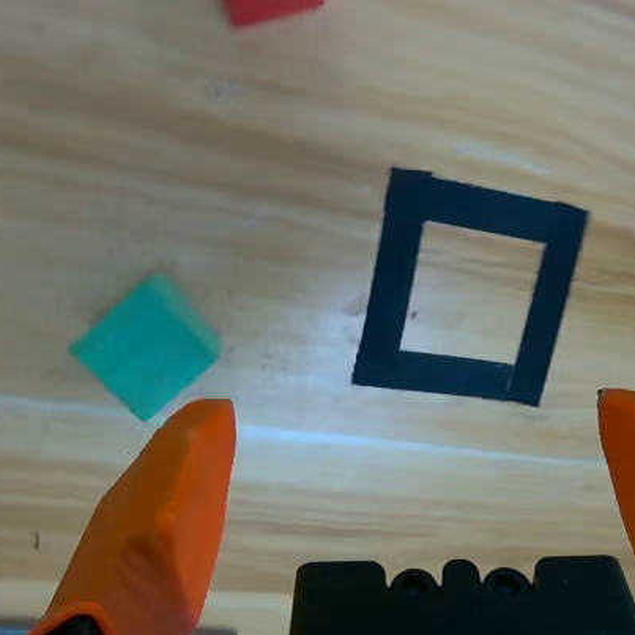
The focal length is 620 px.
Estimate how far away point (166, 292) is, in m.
0.246
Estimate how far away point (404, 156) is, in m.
0.280
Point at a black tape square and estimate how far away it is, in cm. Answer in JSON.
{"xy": [418, 197], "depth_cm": 28.6}
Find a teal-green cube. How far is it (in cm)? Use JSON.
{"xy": [152, 345], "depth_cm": 24.0}
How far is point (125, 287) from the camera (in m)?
0.270
